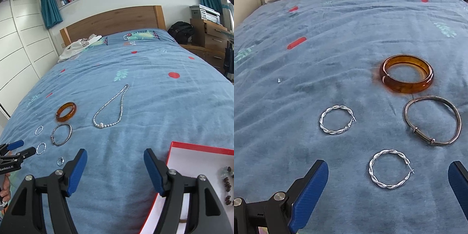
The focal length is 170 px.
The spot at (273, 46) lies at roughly 0.33 m from the camera.
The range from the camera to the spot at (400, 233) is 0.11 m.
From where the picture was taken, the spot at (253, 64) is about 0.30 m away.
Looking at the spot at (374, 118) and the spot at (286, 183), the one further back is the spot at (374, 118).
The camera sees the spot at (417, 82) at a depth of 0.20 m.
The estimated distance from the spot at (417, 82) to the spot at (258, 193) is 0.23 m.
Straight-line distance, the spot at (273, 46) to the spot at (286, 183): 0.31 m.
